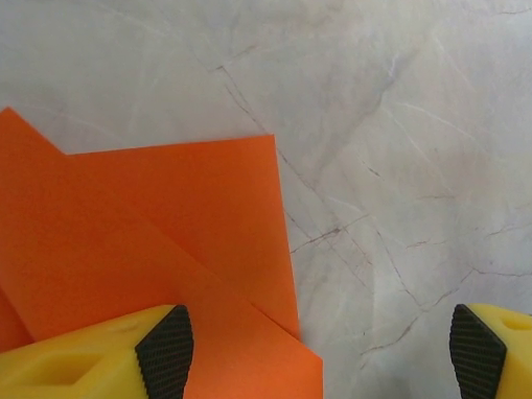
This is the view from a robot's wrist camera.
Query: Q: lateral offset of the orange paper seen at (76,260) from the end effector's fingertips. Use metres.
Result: left by 0.05
